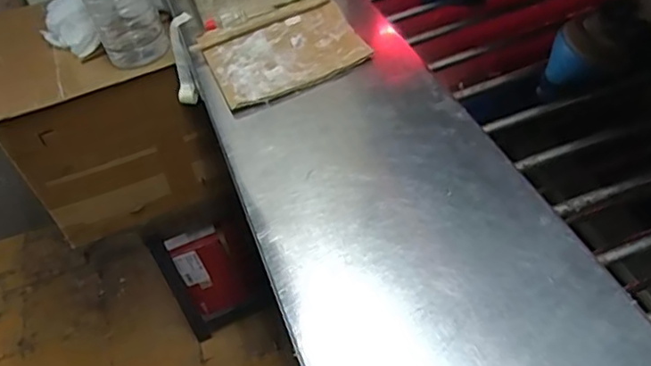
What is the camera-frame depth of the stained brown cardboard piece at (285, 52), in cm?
69.5
